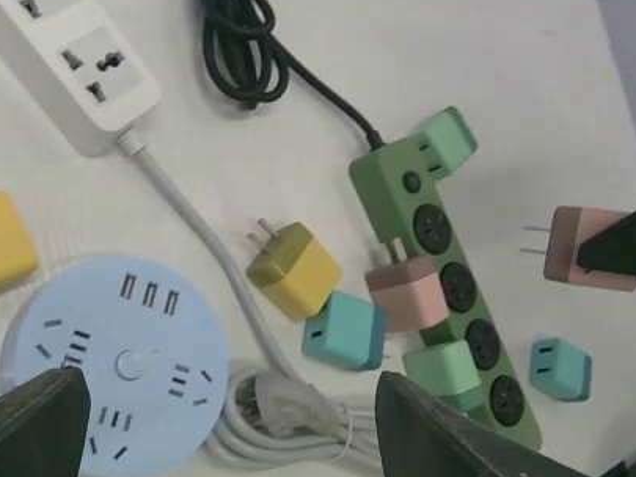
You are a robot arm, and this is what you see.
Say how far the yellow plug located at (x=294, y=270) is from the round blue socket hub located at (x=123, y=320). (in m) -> roughly 0.111 meters
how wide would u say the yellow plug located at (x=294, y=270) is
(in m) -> roughly 0.052 meters
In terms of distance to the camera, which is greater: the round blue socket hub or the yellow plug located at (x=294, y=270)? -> The yellow plug, it's more distant.
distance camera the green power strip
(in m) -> Around 0.414 meters.
